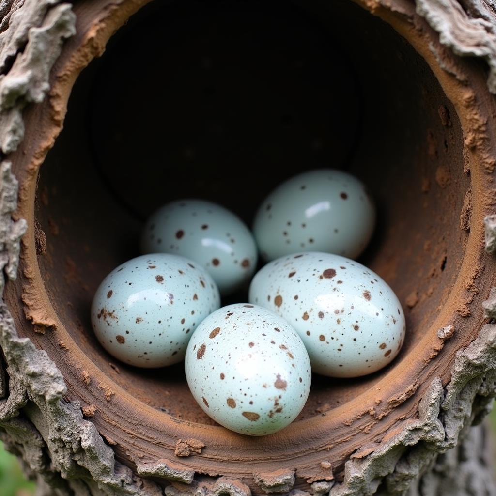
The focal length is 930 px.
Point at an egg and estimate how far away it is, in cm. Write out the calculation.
Pixel: (333, 310)
Edges: (265, 266), (397, 352)
Span in pixels = √((397 − 265)² + (352 − 266)²) = 158 px
Physical span ≈ 2.9 cm
Distance = focal length × physical span / span in pixels = 930 × 2.9 / 158 = 17.1 cm
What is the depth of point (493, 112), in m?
0.151
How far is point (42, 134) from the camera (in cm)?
14.9
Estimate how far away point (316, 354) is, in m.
0.170
